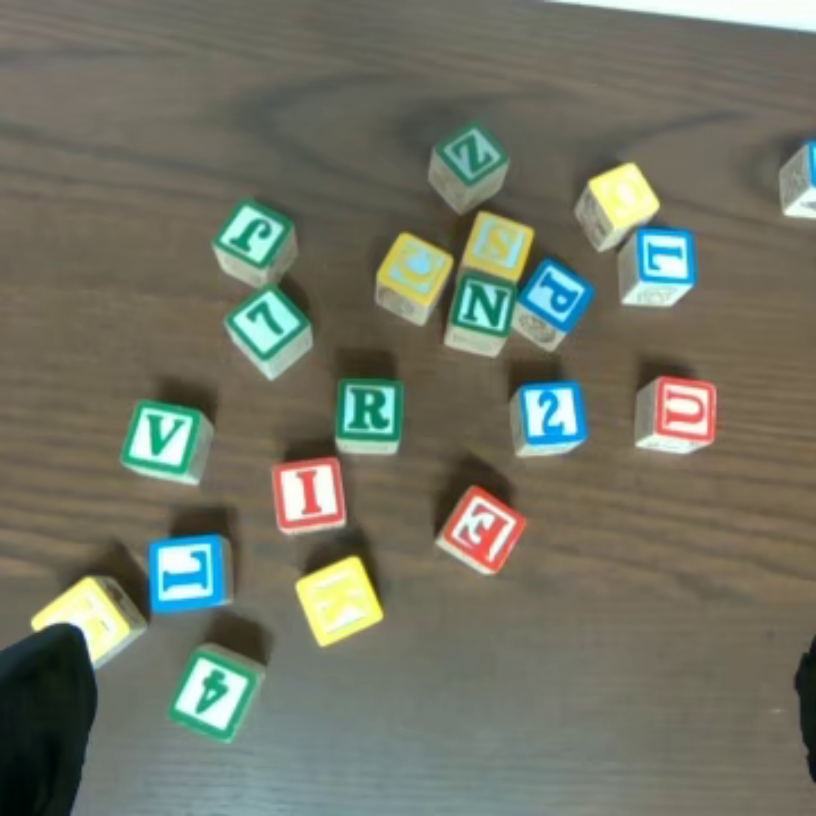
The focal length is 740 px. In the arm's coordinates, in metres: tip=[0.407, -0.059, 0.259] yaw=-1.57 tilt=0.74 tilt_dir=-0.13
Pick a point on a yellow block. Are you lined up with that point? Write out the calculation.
Yellow block: pixel (341, 610)
Where the gripper would land if it went straight down: (369, 630)
Gap right in the picture ~ -0.012 m
Gap up in the picture ~ 0.008 m
Picture right, in the arm's axes = (cos(yaw), sin(yaw)) = (cos(-1.57), sin(-1.57)) = (0.001, -1.000)
Picture up, in the arm's axes = (-sin(yaw), cos(yaw)) = (1.000, 0.001)
Move = gap right * picture right + gap up * picture up = -0.012 * (0.001, -1.000) + 0.008 * (1.000, 0.001) = (0.008, 0.012) m
New position = tip + move = (0.407, -0.059) + (0.008, 0.012) = (0.415, -0.047) m
Length of the move = sqrt(0.008**2 + 0.012**2) = 0.014 m
Lined up (within 0.02 m)? 0.014 < 0.02, so yes
